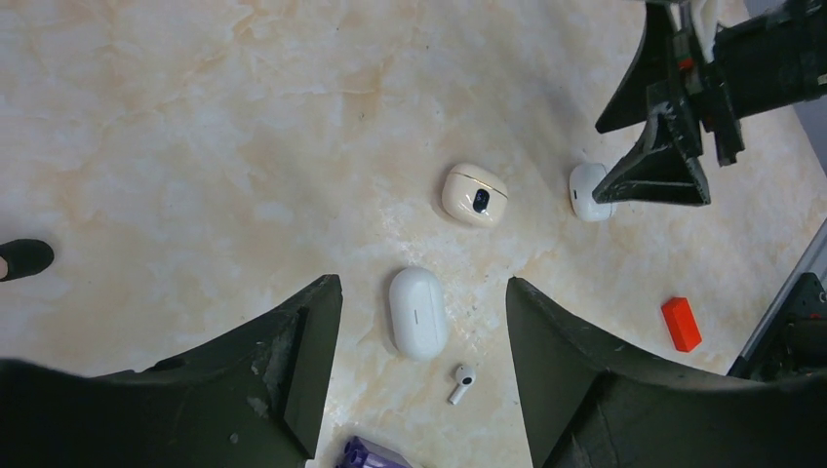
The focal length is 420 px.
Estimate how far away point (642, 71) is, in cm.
31.8
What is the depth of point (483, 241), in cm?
35.1
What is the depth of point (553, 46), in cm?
40.4
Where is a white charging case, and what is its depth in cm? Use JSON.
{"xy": [417, 304], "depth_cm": 29.6}
